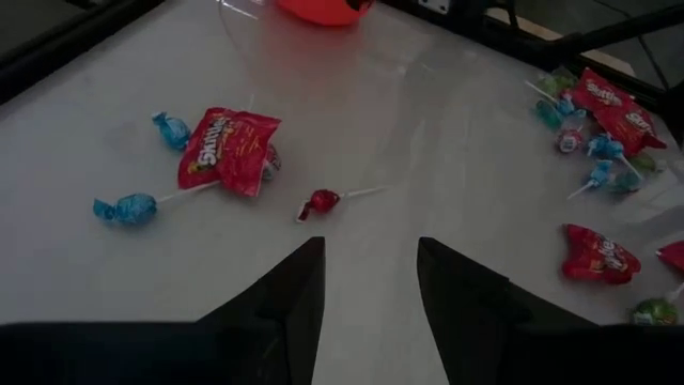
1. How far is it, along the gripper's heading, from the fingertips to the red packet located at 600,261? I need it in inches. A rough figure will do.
7
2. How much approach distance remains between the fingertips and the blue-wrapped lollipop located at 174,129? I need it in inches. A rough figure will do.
7
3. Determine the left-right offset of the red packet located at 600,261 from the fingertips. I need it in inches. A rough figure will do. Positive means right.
8
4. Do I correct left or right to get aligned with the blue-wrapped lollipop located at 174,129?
left
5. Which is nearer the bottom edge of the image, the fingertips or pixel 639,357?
Pixel 639,357
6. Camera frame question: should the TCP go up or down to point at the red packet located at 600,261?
down
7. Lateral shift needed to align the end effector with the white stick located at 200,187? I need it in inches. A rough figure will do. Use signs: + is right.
-5
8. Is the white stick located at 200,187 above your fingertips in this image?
Yes
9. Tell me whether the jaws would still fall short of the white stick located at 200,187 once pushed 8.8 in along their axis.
No
